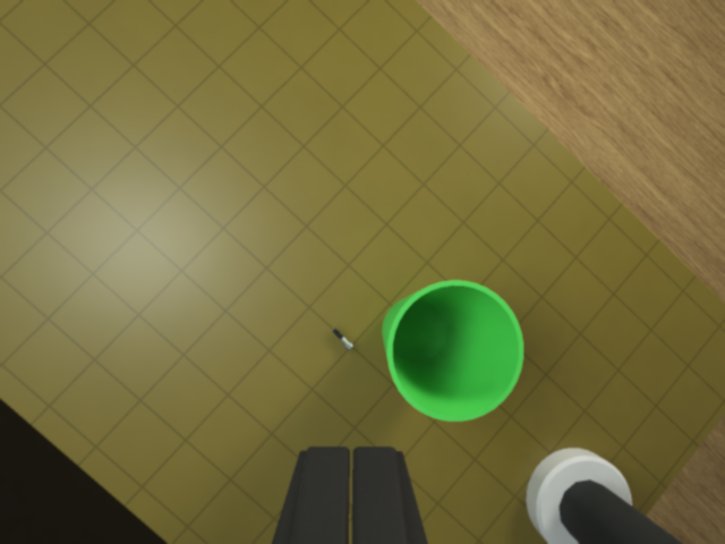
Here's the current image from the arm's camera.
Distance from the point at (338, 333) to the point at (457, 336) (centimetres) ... 10 cm
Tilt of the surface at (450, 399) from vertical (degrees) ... 7°
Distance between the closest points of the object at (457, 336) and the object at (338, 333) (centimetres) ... 3 cm
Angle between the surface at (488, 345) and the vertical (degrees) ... 7°
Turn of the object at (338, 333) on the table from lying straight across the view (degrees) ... 48°
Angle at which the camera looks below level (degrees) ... 84°
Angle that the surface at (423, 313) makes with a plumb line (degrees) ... 90°
